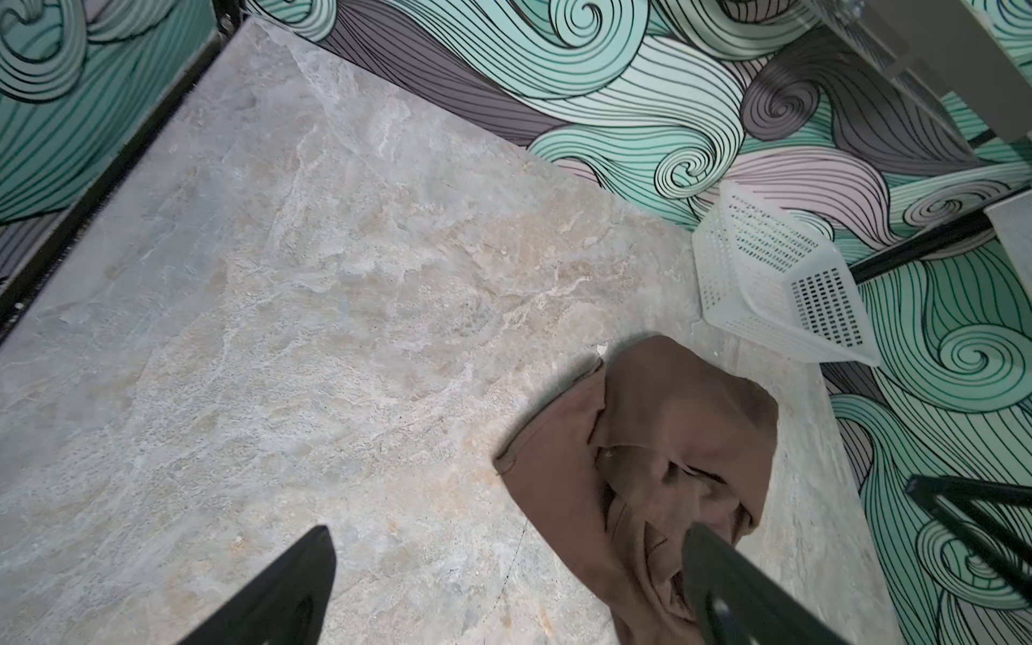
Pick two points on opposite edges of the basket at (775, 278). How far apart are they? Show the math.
Physical size ≈ 36.7 cm
Edges: (693, 237), (874, 337)
Apparent size = √((874 - 693)² + (337 - 237)²) = 207 px
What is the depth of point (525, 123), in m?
0.605
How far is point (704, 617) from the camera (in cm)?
8.4
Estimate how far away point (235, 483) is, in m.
0.299
